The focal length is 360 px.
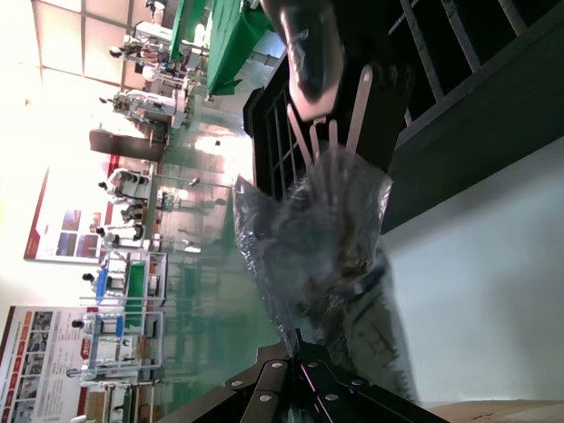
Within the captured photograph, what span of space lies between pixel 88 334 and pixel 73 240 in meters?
2.032

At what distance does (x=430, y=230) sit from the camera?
0.482 meters

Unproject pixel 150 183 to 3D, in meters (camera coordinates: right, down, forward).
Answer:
(-1.723, -0.363, 4.627)

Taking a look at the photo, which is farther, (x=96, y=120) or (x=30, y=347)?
(x=96, y=120)

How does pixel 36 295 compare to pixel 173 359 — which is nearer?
pixel 173 359

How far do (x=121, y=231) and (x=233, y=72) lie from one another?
5.413 m

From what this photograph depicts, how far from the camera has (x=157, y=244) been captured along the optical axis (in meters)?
7.114

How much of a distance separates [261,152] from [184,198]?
543.0 cm

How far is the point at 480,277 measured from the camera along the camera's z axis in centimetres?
40.9

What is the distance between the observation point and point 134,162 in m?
7.969

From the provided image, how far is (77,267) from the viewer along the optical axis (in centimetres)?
687.8

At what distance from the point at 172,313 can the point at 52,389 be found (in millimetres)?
2620

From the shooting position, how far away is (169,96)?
6.418 metres

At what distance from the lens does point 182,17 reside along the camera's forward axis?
4.402 m

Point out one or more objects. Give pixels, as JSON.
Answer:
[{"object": "bag", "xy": [315, 240]}]

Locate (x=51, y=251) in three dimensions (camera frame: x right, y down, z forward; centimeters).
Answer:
(-449.9, 78.8, 681.9)

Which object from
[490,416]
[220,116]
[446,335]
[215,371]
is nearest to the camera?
[490,416]

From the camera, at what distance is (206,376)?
3889 mm
